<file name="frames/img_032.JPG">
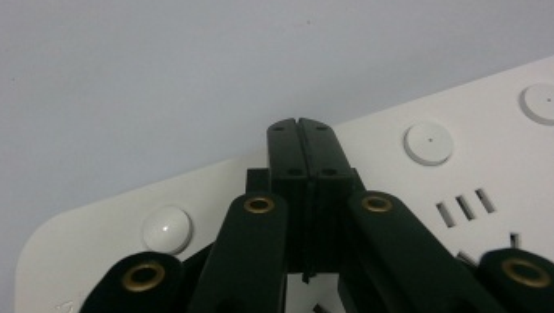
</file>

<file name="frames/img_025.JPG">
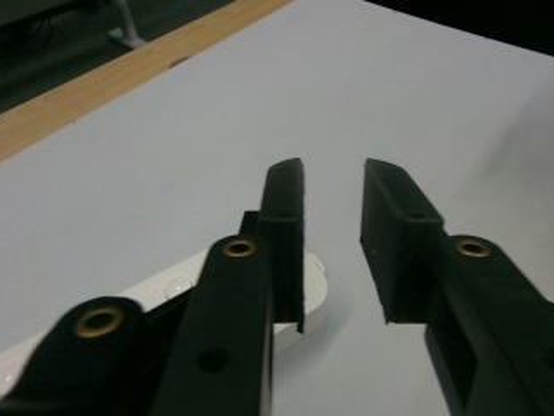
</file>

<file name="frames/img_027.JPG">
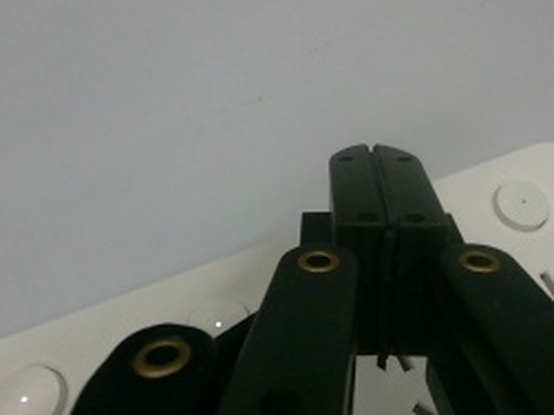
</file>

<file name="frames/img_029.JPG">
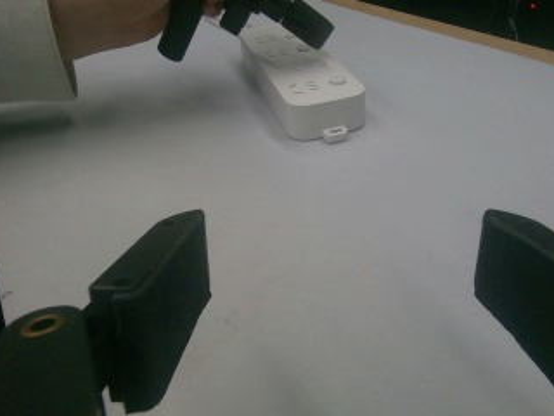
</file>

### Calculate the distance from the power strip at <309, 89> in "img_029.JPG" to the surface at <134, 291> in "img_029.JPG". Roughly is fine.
26 centimetres.

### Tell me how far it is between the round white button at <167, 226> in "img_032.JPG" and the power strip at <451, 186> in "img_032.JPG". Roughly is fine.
9 centimetres.

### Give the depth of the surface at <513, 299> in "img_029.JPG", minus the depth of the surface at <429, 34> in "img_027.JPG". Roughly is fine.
-12 centimetres.

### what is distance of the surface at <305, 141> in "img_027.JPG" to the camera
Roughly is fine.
18 centimetres.

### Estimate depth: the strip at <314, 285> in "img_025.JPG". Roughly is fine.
21 centimetres.

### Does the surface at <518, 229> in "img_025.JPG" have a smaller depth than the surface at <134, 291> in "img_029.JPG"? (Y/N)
N.

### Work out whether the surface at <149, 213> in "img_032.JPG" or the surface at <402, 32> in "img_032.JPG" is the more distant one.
The surface at <402, 32> in "img_032.JPG".

